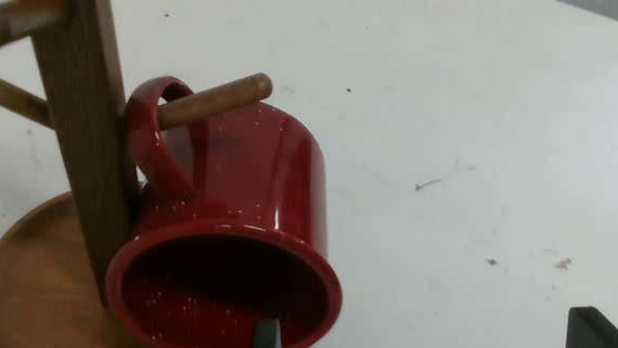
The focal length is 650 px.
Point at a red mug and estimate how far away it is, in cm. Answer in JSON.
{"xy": [224, 255], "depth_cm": 35.3}
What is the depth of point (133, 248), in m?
0.254
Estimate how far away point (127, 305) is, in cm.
28.5
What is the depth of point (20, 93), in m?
0.244
